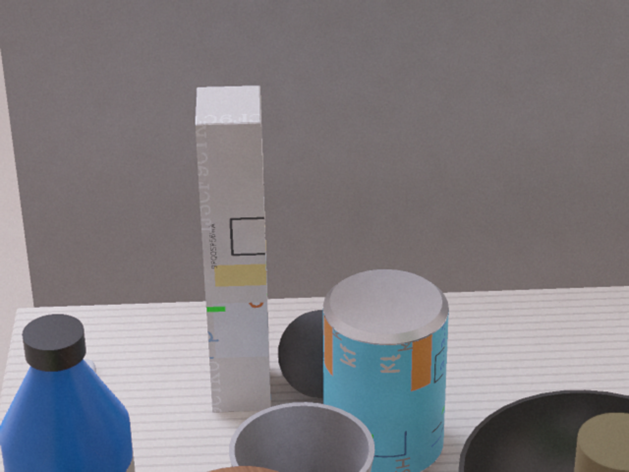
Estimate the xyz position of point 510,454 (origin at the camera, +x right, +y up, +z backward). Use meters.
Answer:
(0.117, -0.130, -0.962)

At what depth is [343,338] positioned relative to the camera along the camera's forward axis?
928 mm

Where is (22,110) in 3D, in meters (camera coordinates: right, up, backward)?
(-0.217, 0.093, -1.196)

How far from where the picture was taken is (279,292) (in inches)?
50.99

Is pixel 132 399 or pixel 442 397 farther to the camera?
pixel 132 399

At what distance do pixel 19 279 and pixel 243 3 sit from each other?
4.056 ft

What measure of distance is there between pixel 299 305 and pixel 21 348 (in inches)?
7.65

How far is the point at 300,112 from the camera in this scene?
1208 mm

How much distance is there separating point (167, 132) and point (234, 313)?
25.9cm

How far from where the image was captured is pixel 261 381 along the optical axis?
102.3 centimetres

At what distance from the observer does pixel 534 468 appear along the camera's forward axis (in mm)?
967

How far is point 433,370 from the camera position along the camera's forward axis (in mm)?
943

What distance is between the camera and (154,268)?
4.191 ft

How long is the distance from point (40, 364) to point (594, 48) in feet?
1.875

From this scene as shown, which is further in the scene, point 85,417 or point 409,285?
point 409,285

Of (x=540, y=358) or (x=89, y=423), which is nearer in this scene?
(x=89, y=423)

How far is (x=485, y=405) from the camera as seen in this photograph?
1.038m
